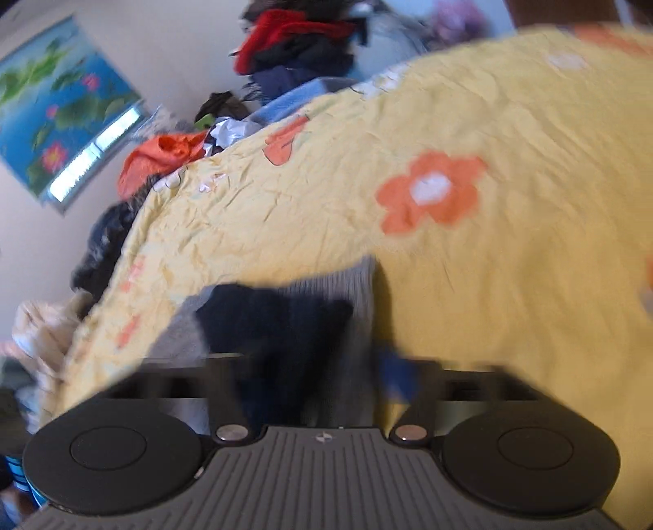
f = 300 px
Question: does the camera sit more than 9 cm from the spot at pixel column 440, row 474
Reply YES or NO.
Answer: NO

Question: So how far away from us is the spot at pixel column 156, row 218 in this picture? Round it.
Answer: 63 cm

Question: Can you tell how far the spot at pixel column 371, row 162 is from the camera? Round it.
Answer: 29 cm

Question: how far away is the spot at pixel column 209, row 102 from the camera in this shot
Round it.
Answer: 226 cm

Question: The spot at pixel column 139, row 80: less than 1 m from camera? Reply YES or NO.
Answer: NO

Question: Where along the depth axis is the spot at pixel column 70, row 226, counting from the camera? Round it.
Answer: 152 cm

